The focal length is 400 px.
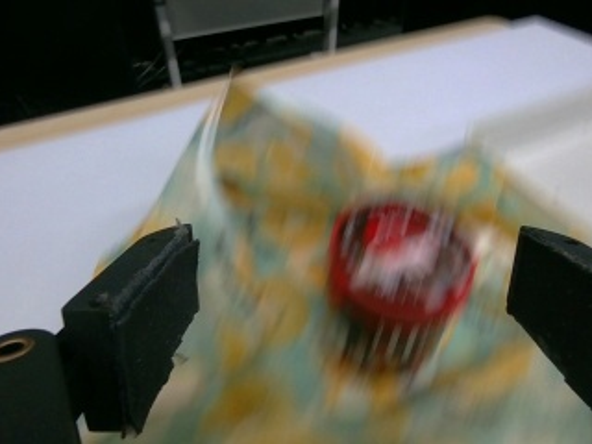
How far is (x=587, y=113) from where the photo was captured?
1.091 feet

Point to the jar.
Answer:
(400, 276)

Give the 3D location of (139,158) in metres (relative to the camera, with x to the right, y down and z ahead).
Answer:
(-0.127, -0.052, 0.333)

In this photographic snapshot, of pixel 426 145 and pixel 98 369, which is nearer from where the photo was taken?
pixel 98 369

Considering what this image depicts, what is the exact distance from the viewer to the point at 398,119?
0.364 metres

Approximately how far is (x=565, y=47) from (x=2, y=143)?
59.7 cm

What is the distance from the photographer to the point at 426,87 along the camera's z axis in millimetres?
399

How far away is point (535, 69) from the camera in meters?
0.424

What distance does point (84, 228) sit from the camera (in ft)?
0.929

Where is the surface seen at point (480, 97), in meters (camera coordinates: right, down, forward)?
(0.183, -0.124, 0.388)

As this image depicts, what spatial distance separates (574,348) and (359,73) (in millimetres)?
391

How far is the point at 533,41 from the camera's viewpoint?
0.470 m

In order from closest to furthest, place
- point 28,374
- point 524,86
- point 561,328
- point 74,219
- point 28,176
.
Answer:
point 28,374 → point 561,328 → point 74,219 → point 28,176 → point 524,86

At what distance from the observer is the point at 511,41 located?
1.540 feet

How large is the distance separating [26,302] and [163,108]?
0.688ft

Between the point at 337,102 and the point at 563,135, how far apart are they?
199 mm

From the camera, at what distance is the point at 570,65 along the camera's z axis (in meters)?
0.431

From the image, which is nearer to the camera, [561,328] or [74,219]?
[561,328]
